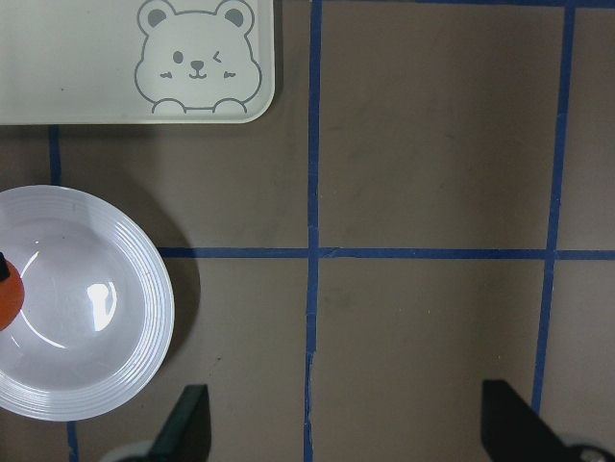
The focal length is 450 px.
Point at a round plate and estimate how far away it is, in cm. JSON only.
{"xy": [86, 342], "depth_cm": 44.1}
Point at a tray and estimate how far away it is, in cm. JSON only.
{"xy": [84, 62], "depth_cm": 40.6}
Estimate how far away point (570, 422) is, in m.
0.478
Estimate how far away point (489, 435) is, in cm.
14.0
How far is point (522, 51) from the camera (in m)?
0.417
